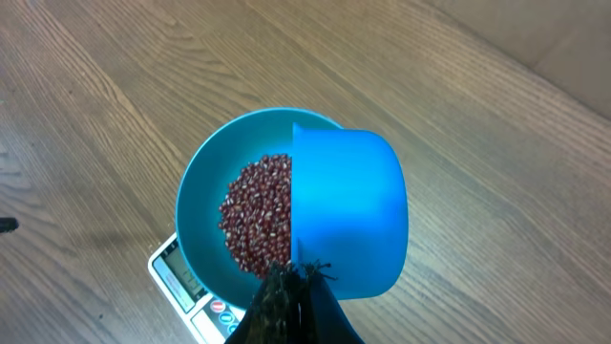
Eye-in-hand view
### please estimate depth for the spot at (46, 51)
446 mm

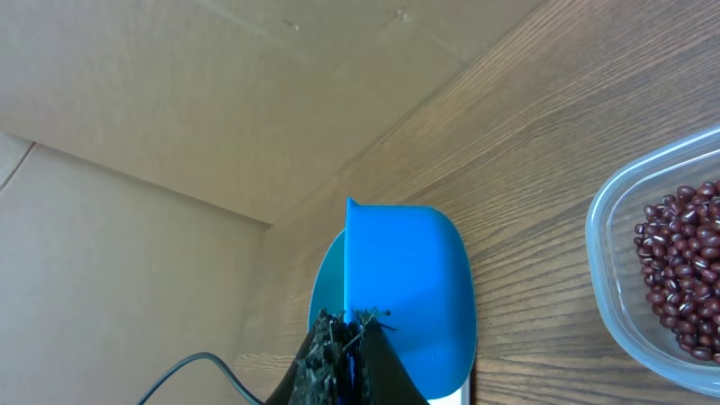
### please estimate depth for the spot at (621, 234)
208 mm

